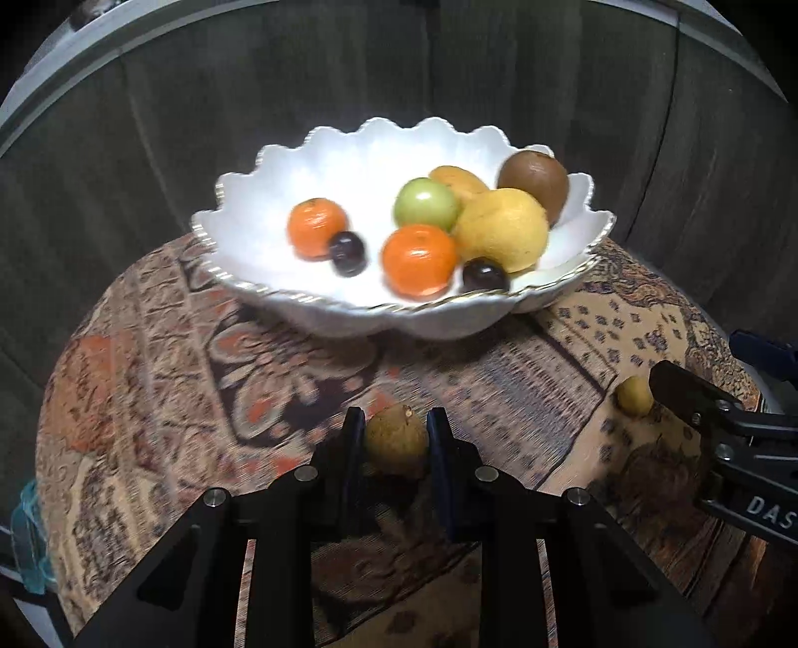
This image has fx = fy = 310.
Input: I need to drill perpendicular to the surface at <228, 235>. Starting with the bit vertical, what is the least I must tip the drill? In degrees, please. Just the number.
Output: 55
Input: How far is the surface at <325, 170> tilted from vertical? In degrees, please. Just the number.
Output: 50
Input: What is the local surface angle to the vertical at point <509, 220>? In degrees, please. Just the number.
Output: 49
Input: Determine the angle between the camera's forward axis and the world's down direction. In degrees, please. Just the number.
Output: 39
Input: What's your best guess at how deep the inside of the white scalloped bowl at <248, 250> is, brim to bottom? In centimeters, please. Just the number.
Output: 6.2
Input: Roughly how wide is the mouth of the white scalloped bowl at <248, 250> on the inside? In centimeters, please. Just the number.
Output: 27.0
